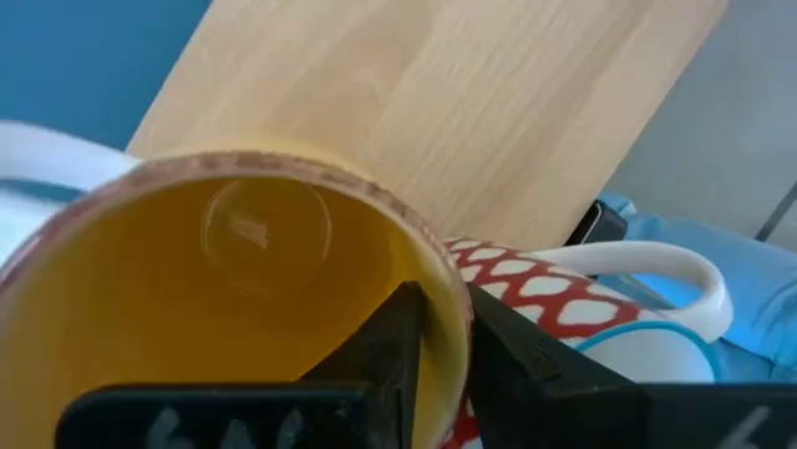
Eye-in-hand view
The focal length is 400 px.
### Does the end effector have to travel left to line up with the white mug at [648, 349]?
no

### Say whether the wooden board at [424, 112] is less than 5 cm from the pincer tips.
no

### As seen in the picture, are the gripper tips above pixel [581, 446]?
yes

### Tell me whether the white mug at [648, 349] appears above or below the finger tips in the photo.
below

